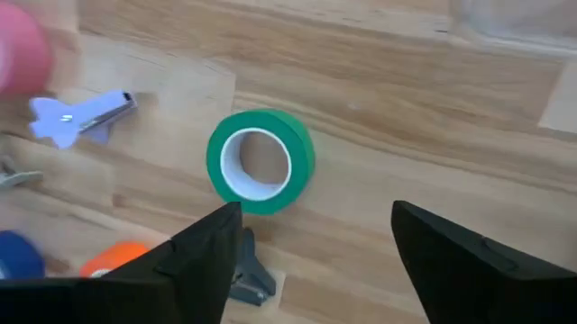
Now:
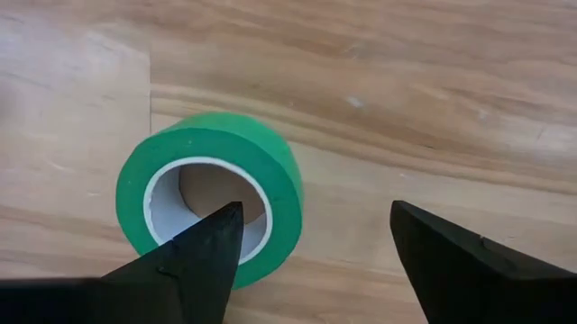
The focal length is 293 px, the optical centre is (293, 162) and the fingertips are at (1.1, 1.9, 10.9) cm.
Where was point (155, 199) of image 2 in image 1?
[226, 156]
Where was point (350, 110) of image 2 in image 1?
[350, 112]
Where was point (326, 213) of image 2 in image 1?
[330, 177]
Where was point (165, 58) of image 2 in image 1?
[245, 76]
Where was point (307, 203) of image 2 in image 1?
[318, 171]
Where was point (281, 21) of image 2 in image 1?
[313, 58]
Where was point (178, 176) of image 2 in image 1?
[240, 145]
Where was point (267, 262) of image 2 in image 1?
[283, 200]
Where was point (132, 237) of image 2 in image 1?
[215, 181]
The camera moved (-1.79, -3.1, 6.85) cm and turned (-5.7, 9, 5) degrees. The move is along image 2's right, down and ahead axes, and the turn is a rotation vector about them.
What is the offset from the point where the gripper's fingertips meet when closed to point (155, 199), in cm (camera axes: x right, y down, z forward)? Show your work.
Same point in image 1: (226, 156)
Lens distortion: small
Corrected for the turn = (226, 156) rotated by (5.7, -9, -5) degrees = (173, 134)
Shift in y = 134 - 199 = -65 px
Pixels from centre = 134 - 162 = -28 px
Depth = (focal length · move down - pixels from centre · move ahead) / shift = (293 · (-3.1) - (-28) · 6.85) / (-65) = (-908.3 - (-191.8)) / (-65) = -716.5 / (-65) = 11.0 cm
Right of the camera = (x - centre x) · depth / focal length = (155 - 293) · 11.0 / 293 = -5.2 cm
Down from the camera = (y - centre y) · depth / focal length = (199 - 162) · 11.0 / 293 = 1.4 cm
Offset = (right, down, depth) - fingertips = (-5.2, 1.4, 11.0) - (1.1, 1.9, 10.9) = (-6.3, -0.5, 0.1) cm
Is that point where the fingertips would close? no
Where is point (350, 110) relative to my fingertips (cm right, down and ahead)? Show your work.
Same point in image 1: (350, 112)
Lens distortion: small
Corrected for the turn = (350, 112) rotated by (5.7, -9, -5) degrees = (298, 80)
Shift in x = 298 - 350 = -52 px
Pixels from centre = 298 - 293 = 5 px
Depth = (focal length · move right - pixels from centre · move ahead) / shift = (293 · (-1.79) - 5 · 6.85) / (-52) = (-524.47 - 34.25) / (-52) = -558.72 / (-52) = 10.7 cm
Right of the camera = (x - centre x) · depth / focal length = (350 - 293) · 10.7 / 293 = 2.1 cm
Down from the camera = (y - centre y) · depth / focal length = (110 - 162) · 10.7 / 293 = -1.9 cm
Offset = (right, down, depth) - fingertips = (2.1, -1.9, 10.7) - (1.1, 1.9, 10.9) = (1.0, -3.8, -0.2) cm
Is that point where the fingertips would close? no
